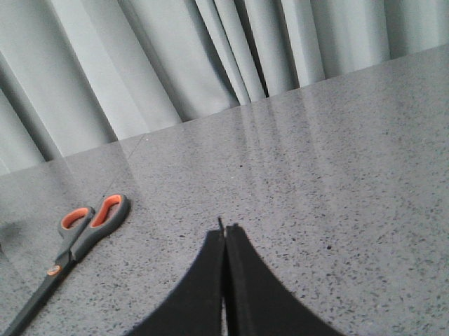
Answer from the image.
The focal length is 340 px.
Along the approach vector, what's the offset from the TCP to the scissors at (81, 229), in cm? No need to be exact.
21 cm.
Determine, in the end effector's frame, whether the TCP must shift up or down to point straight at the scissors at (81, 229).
Down.
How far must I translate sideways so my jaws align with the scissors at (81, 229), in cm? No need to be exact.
Left by 15 cm.
